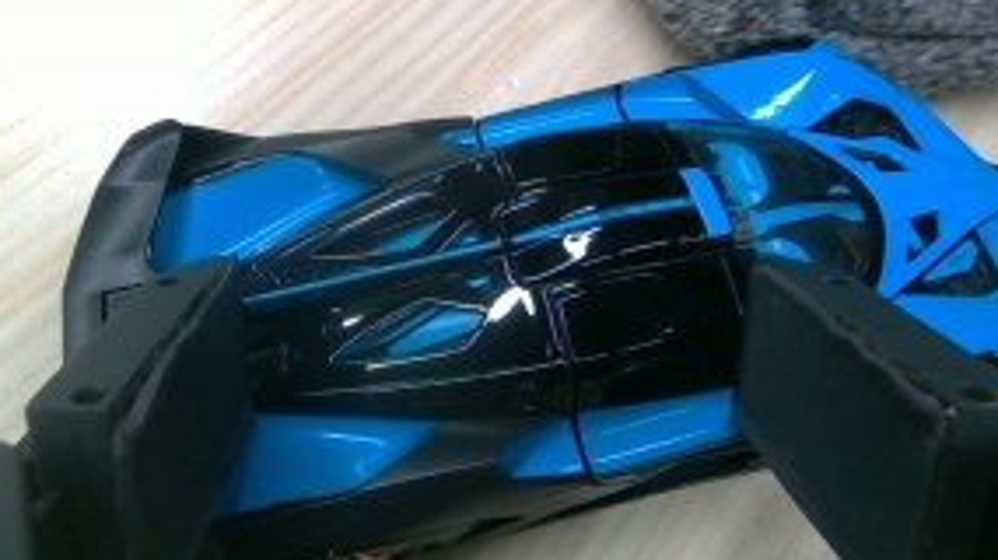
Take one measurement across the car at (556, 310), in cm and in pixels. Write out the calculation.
True size ~ 6.4 cm
Edges: (532, 106), (581, 509)
Size in pixels = sqrt((581 - 532)**2 + (509 - 106)**2) = 406 px
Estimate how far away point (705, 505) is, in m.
0.120
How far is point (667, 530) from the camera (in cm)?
11.9
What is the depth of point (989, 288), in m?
0.110
